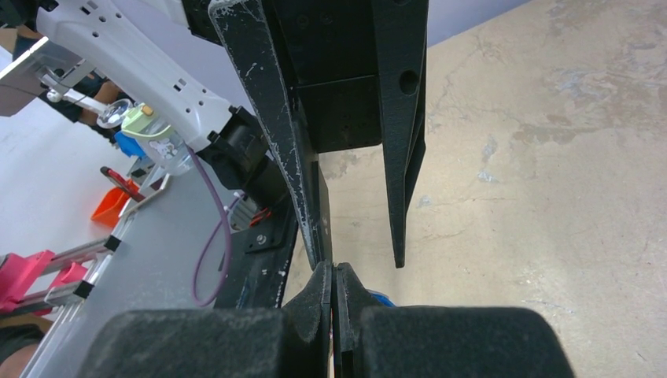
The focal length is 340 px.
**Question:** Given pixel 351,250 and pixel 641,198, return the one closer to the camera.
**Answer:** Pixel 641,198

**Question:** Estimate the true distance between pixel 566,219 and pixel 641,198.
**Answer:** 54 millimeters

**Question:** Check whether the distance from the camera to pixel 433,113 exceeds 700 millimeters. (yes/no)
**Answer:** No

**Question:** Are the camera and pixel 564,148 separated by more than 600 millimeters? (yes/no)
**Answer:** No

